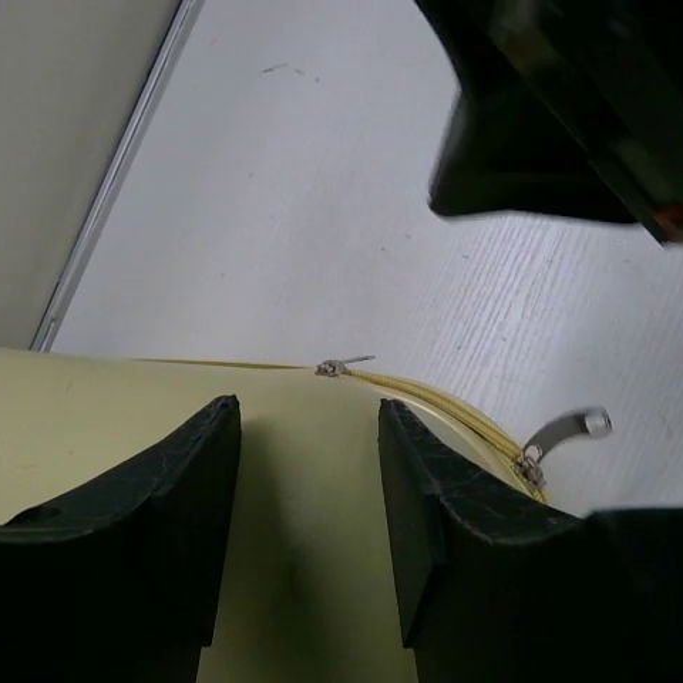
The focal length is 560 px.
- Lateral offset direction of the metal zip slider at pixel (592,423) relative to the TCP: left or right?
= right
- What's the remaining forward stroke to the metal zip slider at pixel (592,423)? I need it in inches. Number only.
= 3.2
